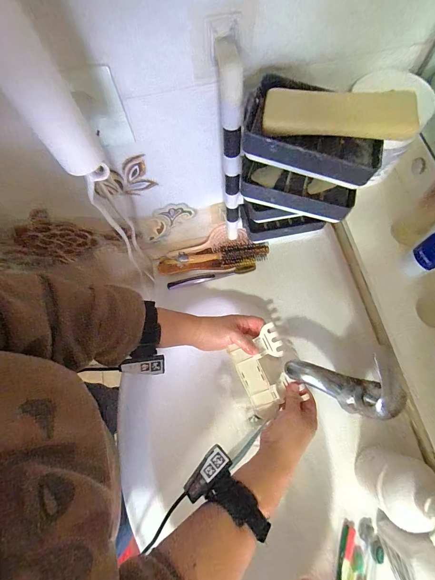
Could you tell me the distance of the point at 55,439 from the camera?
0.803 ft

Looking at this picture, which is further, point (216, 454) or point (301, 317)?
point (301, 317)

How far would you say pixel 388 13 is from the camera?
0.813 ft

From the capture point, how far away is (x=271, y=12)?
0.227 meters

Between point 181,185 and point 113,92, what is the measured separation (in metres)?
0.148

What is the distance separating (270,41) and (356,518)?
60.6 centimetres

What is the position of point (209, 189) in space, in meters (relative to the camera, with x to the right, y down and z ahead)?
(-0.012, -0.148, 0.415)

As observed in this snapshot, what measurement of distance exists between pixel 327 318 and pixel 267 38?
1.345 ft

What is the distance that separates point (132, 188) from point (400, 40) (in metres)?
0.328

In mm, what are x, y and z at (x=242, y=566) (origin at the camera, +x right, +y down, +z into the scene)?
(26, 293, 297)

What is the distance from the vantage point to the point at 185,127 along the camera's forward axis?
30.9 centimetres

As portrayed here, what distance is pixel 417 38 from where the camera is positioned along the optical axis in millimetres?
266

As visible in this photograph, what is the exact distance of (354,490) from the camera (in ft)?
1.451

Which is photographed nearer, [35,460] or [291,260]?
[35,460]

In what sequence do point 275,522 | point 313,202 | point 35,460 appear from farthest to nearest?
point 275,522, point 313,202, point 35,460

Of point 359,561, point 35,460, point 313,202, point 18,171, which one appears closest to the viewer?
point 35,460

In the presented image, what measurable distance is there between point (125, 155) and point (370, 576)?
64.5 centimetres

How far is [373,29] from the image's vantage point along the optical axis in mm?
258

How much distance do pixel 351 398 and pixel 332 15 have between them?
426 millimetres

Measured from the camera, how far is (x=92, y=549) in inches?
8.33

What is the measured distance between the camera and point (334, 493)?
1.489 feet

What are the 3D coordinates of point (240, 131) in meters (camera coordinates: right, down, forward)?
(0.022, -0.156, 0.275)

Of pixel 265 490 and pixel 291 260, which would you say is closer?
pixel 265 490
